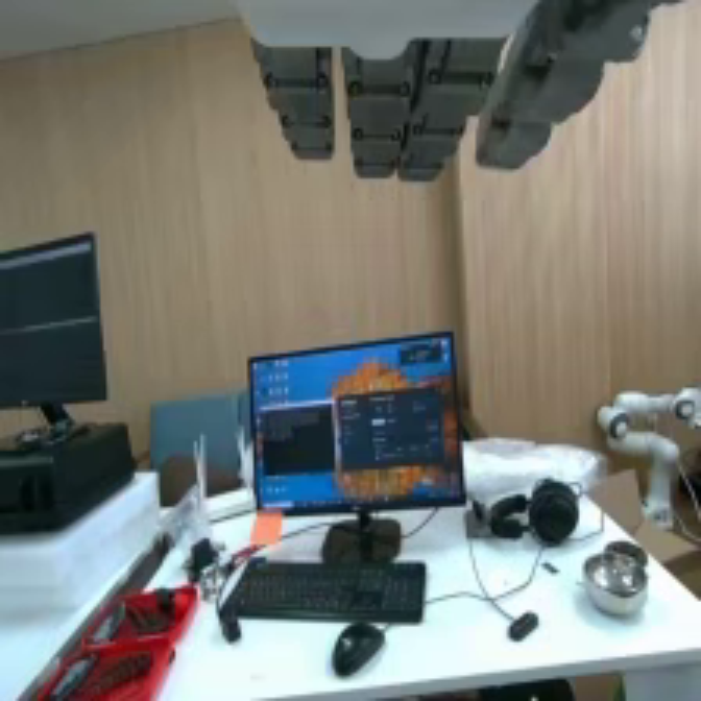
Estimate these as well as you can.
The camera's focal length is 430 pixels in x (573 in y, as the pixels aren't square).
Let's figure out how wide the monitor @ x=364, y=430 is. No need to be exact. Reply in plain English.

I'd estimate 53 centimetres.

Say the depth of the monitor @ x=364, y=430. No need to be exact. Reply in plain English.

109 centimetres from the camera.

